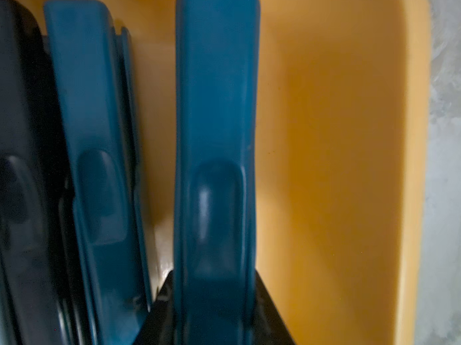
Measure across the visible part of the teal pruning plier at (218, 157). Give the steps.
Real size ≈ 2.2 cm
Opposite edges: (176, 157), (254, 157)
Size in the image = 254 − 176 = 78 px
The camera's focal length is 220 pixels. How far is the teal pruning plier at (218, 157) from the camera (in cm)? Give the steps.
Depth = focal length × real size ÷ size in the image = 220 × 2.2 ÷ 78 = 6.2 cm
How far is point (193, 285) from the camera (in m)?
0.065
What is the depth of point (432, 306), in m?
0.163
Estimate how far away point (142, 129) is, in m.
0.114
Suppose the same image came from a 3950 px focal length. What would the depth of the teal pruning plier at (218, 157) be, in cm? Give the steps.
Depth = focal length × real size ÷ size in the image = 3950 × 2.2 ÷ 78 = 111.4 cm
